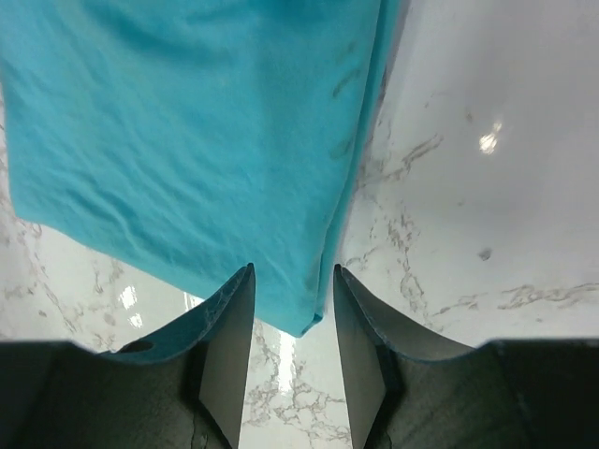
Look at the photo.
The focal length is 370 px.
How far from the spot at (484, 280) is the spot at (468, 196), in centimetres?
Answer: 4.3 centimetres
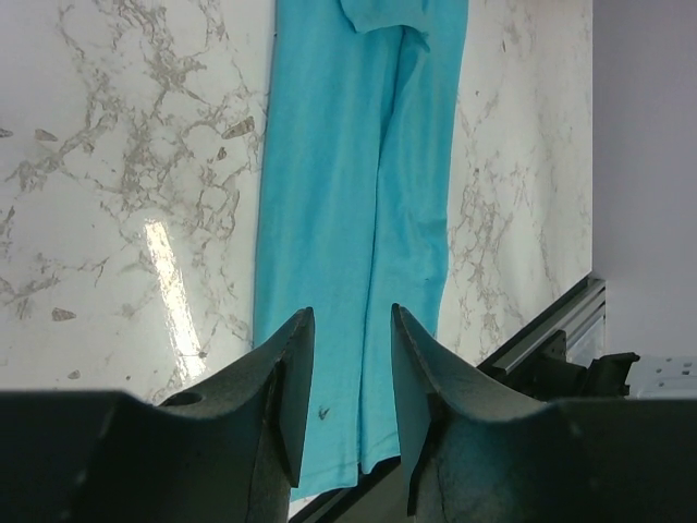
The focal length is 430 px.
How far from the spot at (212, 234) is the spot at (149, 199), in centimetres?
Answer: 4.3 centimetres
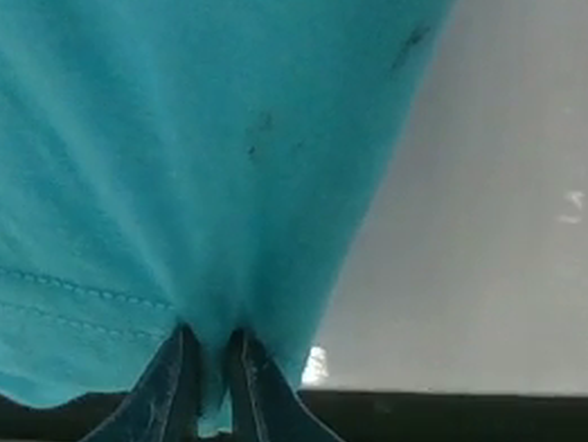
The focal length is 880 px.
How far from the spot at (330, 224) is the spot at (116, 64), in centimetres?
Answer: 4.0 centimetres
